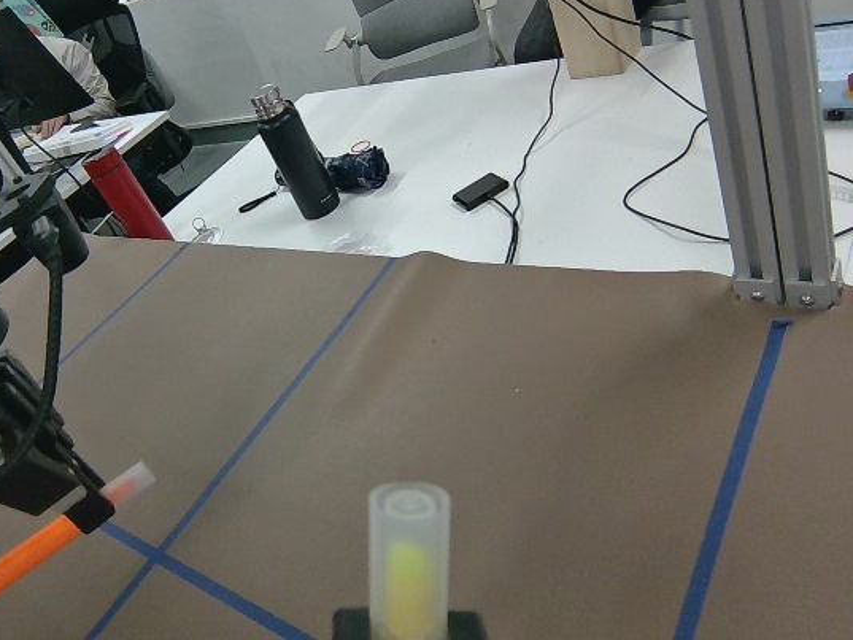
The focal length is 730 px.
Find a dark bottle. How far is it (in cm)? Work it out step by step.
Pixel: (297, 156)
Opposite edges: (260, 88), (326, 213)
Size in the image = √((326 − 260)² + (213 − 88)²) = 141 px
Physical size ≈ 23.0 cm
Depth = focal length × physical size ÷ size in the image = 730 × 23.0 ÷ 141 = 119.1 cm
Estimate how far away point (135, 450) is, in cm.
75.2
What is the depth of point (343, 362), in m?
0.726
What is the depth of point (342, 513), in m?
0.577
